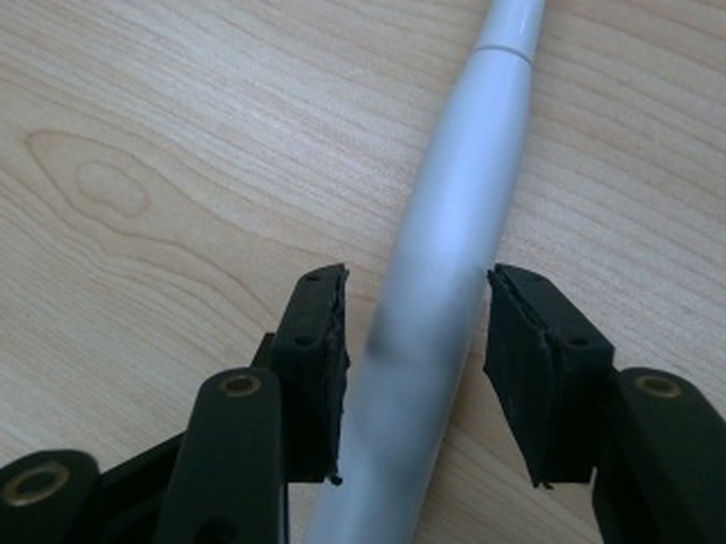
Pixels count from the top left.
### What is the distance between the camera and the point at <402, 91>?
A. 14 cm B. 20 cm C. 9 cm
A.

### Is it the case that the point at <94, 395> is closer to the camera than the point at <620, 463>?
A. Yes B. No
B.

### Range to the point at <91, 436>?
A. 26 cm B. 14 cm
B.

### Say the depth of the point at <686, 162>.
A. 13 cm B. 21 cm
A.

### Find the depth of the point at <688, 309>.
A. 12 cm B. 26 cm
A.

